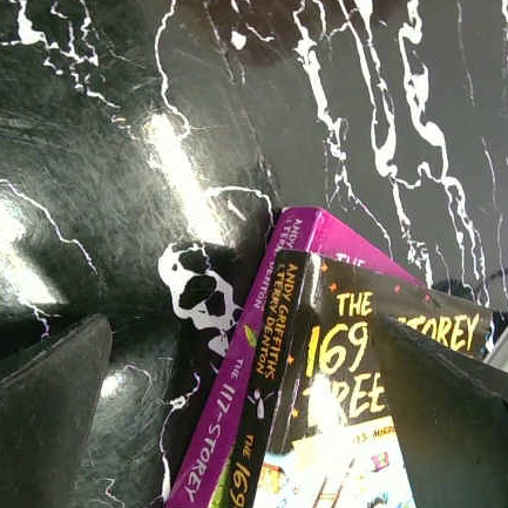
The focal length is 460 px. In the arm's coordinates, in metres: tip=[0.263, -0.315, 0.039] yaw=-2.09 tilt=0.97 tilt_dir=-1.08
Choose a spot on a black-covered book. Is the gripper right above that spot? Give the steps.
Black-covered book: pixel (316, 480)
Spot straight below the gripper: (192, 314)
Error right in the image ≈ 0.027 m
Error up in the image ≈ -0.057 m
Image right, in the arm's axes = (cos(yaw), sin(yaw)) = (cos(-2.09), sin(-2.09)) = (-0.496, -0.868)
Image up, in the arm's axes = (-sin(yaw), cos(yaw)) = (0.868, -0.496)
Move = error right * image right + error up * image up = 0.027 * (-0.496, -0.868) + (-0.057) * (0.868, -0.496) = (-0.063, 0.005) m
New position = tip + move = (0.263, -0.315) + (-0.063, 0.005) = (0.200, -0.310) m
Distance to move = sqrt((-0.063)^2 + 0.005^2) = 0.063 m
Lined up (within 0.02 m)? 0.063 >= 0.02, so no
